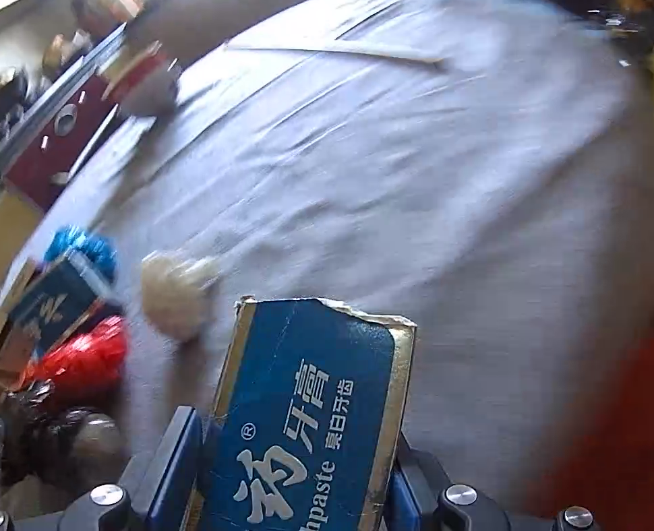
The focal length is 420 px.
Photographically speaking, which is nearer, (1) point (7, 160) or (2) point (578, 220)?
(2) point (578, 220)

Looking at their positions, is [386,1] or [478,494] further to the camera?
[386,1]

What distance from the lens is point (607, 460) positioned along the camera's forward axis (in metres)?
0.101

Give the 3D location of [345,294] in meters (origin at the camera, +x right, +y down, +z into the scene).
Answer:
(0.009, 0.014, 0.198)

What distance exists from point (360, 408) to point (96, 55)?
1.465 metres

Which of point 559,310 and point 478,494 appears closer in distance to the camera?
point 478,494

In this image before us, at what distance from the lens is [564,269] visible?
14.5 cm

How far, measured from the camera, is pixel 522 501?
0.108 metres

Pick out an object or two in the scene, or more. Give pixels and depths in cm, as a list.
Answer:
- grey-covered worktop (440, 182): 21.2 cm
- blue toothpaste box (299, 459): 9.2 cm

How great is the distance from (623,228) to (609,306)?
37mm

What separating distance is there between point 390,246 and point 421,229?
0.058 feet

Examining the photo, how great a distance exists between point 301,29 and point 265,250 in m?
0.403

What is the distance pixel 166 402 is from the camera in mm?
213

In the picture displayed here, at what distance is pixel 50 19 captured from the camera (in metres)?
1.522

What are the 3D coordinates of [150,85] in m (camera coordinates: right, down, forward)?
(-0.244, -0.267, 0.520)

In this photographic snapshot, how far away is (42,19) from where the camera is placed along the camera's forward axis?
1.514m

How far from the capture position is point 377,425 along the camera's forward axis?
9.2 cm

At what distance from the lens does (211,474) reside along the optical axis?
0.095 metres
